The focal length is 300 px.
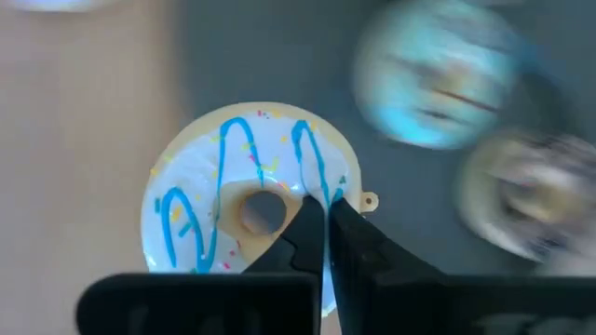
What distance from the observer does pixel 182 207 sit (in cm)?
9.8

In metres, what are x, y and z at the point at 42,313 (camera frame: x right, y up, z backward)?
(-0.142, -0.080, -0.165)

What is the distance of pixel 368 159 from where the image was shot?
19.6cm

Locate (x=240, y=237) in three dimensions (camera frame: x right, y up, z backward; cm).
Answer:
(-2.0, -2.5, -10.6)

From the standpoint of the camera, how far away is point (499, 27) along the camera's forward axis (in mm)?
211

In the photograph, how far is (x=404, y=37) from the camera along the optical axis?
15.3cm

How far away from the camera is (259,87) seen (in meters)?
0.182

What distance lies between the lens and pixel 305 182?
10.3 cm

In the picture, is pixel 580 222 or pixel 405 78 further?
pixel 580 222

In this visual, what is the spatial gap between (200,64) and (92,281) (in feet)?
0.458

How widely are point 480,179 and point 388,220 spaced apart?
0.222ft

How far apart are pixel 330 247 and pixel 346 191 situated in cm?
2.2

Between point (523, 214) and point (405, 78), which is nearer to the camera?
point (405, 78)

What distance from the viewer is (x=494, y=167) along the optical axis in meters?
0.195

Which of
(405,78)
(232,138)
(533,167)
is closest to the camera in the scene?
(232,138)

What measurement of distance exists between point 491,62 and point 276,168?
18.1 centimetres

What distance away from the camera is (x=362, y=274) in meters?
0.064
